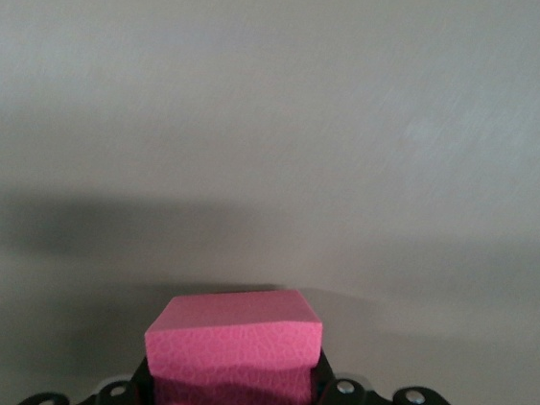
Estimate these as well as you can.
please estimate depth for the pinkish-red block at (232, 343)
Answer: 0.120 m
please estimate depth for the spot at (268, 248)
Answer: 0.201 m
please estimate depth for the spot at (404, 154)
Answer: 0.193 m
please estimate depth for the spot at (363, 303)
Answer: 0.200 m
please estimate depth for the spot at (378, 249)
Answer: 0.197 m
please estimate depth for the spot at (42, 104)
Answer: 0.204 m
